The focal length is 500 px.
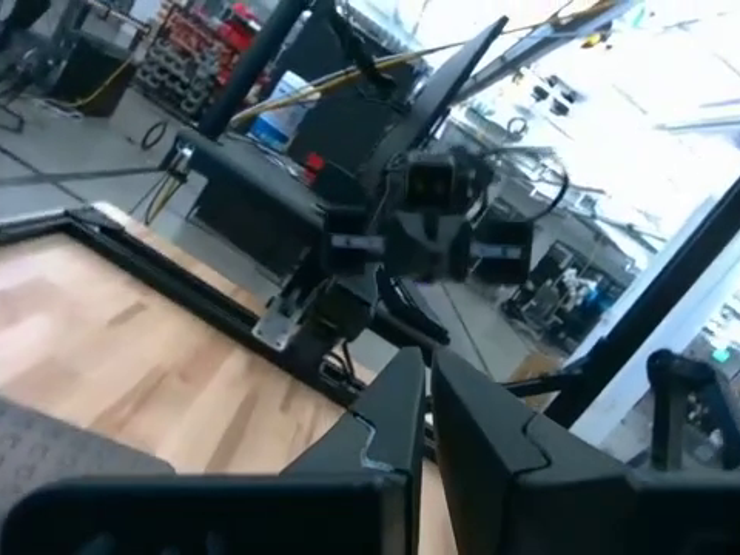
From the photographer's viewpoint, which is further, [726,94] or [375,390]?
[726,94]

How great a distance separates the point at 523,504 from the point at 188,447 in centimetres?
46.9

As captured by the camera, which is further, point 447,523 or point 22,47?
point 22,47

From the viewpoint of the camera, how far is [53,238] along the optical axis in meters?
0.645

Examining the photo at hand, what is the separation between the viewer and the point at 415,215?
43.0 centimetres

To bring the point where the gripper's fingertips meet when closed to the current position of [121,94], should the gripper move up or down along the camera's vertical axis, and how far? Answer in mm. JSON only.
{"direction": "up", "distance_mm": 1349}

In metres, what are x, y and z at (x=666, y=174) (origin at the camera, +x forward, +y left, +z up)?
(4.033, -2.444, 0.843)

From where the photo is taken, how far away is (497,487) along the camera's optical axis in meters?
0.062

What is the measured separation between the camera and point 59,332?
0.499 metres

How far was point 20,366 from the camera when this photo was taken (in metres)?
0.431

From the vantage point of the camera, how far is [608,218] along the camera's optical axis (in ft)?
13.490

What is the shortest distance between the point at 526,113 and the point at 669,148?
119.9cm

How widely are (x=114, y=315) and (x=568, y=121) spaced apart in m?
4.203

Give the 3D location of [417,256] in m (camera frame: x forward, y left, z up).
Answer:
(0.410, -0.039, 0.017)

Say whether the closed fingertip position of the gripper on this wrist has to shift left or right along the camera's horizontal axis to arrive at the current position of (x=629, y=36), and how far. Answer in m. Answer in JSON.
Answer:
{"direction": "right", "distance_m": 2.026}

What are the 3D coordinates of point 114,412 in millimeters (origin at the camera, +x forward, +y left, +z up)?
(449, 229, -121)

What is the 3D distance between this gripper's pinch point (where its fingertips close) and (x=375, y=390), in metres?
0.029

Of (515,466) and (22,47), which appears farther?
(22,47)

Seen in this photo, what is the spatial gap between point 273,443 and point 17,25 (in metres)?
3.732

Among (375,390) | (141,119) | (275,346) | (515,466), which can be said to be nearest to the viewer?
(515,466)

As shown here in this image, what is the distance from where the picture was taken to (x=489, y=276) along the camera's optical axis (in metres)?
0.456

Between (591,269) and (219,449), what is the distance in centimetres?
412.1

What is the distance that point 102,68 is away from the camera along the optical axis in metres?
3.463

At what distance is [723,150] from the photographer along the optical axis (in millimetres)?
3953

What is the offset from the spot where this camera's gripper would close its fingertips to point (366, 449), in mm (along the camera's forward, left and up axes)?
(-46, 13, -2)

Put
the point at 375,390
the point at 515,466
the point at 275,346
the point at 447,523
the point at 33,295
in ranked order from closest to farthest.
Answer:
the point at 515,466 < the point at 375,390 < the point at 33,295 < the point at 447,523 < the point at 275,346

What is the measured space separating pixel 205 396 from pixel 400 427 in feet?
1.716
